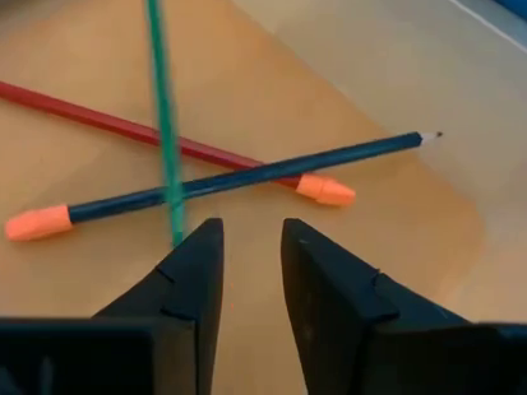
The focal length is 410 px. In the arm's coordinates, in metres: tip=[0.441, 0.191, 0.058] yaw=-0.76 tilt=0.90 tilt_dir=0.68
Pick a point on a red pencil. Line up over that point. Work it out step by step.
Red pencil: pixel (313, 185)
Spot straight below the gripper: (219, 298)
Gap right in the picture ≈ 0.039 m
Gap up in the picture ≈ 0.047 m
Picture right, in the arm's axes = (cos(yaw), sin(yaw)) = (cos(-0.76), sin(-0.76)) = (0.725, -0.689)
Picture up, in the arm's axes = (-sin(yaw), cos(yaw)) = (0.689, 0.725)
Move = gap right * picture right + gap up * picture up = 0.039 * (0.725, -0.689) + 0.047 * (0.689, 0.725) = (0.061, 0.007) m
New position = tip + move = (0.441, 0.191) + (0.061, 0.007) = (0.502, 0.198) m
Distance to move = sqrt(0.061^2 + 0.007^2) = 0.061 m
Lined up to begin with (within 0.02 m)? 0.061 >= 0.02, so no
